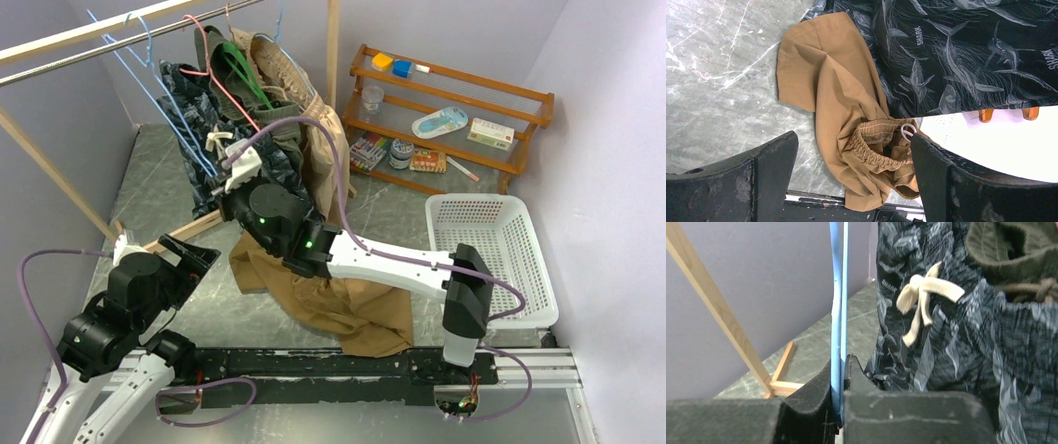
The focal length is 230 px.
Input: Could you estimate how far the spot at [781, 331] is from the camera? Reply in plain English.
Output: The estimated depth of the spot at [781, 331] from the camera is 616 millimetres.
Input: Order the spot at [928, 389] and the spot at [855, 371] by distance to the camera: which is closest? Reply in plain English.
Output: Of the spot at [855, 371] and the spot at [928, 389], the one nearer the lens is the spot at [855, 371].
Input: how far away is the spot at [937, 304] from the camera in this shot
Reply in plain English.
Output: The distance from the camera to the spot at [937, 304] is 216 millimetres.
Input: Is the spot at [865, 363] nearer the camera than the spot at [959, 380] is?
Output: no
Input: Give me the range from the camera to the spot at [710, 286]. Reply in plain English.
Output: Measured from the camera, the spot at [710, 286] is 309 millimetres away.
